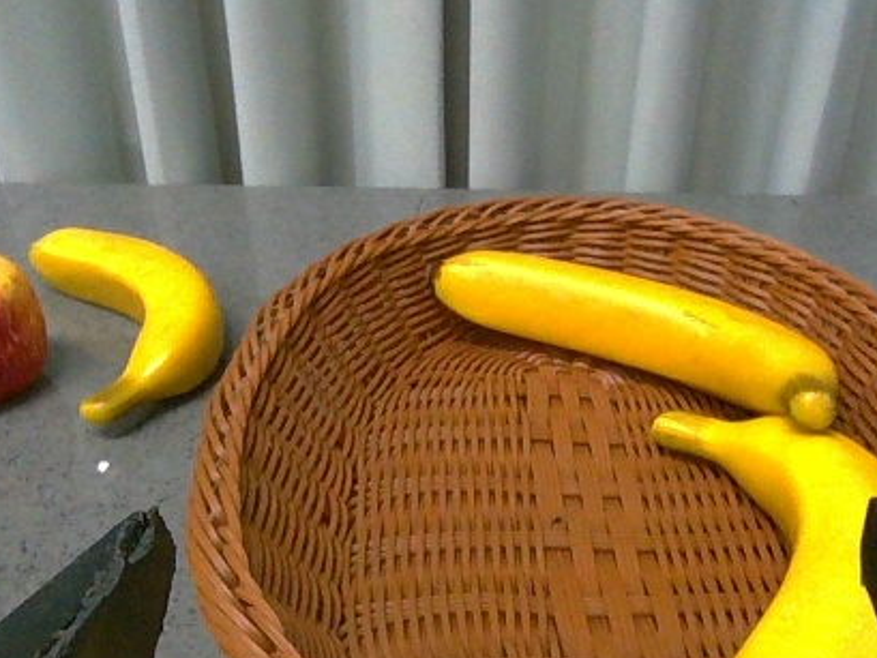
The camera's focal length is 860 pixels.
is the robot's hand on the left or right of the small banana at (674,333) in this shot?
left

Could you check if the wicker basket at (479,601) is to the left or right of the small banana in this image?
left

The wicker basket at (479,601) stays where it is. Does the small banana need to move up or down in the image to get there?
down

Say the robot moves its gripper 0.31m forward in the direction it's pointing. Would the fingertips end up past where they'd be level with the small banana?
yes

